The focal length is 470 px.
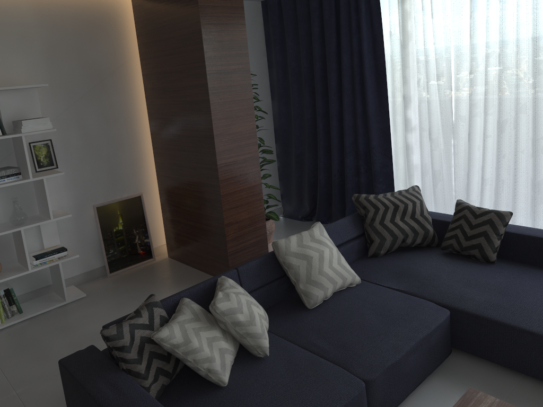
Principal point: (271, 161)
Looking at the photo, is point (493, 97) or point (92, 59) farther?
point (92, 59)

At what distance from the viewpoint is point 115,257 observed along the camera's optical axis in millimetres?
4448

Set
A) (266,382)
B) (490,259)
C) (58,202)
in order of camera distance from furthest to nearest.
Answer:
(58,202), (490,259), (266,382)

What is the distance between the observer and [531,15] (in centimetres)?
345

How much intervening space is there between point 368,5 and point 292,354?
10.8 feet

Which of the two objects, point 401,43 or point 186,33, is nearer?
point 186,33

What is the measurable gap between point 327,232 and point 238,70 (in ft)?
5.01

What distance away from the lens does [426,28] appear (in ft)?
13.3

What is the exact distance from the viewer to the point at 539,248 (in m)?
3.12

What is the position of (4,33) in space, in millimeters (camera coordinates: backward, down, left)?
(-3734, -1022, 2129)

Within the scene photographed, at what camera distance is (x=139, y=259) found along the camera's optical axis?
4616mm

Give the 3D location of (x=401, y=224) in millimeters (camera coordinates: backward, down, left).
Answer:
(-3504, 469, -970)

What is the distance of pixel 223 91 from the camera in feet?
12.5

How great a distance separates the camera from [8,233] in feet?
12.7

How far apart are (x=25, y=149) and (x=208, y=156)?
4.60 ft

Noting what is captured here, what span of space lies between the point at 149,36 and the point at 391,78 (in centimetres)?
227

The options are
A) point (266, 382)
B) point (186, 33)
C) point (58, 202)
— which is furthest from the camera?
point (58, 202)

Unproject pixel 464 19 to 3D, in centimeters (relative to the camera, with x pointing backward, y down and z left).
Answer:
(-384, -117, -158)

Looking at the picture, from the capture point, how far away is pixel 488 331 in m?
2.59

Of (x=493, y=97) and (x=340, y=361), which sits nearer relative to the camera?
(x=340, y=361)

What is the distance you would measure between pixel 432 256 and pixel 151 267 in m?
2.63

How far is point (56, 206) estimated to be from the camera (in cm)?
410

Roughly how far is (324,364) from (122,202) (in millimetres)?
2848
